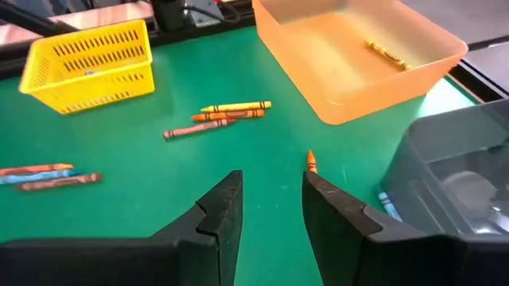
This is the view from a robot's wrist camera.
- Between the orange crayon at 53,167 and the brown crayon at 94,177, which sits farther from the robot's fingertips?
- The orange crayon
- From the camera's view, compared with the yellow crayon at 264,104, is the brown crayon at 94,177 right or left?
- Left
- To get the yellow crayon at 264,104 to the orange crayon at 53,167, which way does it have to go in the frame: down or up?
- Down
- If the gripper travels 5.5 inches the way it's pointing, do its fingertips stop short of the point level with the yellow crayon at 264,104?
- Yep
